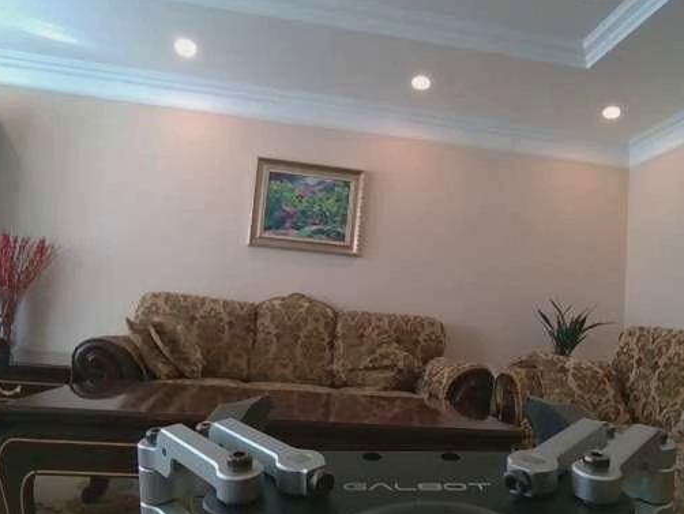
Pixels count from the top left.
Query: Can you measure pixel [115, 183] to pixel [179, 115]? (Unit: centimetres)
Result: about 65.7 cm
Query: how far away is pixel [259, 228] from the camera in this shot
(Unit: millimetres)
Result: about 3861 mm
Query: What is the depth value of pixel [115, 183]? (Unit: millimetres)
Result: about 3794 mm
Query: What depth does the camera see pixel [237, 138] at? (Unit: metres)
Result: about 3.938 m
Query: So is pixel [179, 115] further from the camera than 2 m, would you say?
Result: yes
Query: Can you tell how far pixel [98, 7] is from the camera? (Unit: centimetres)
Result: about 317.7 cm
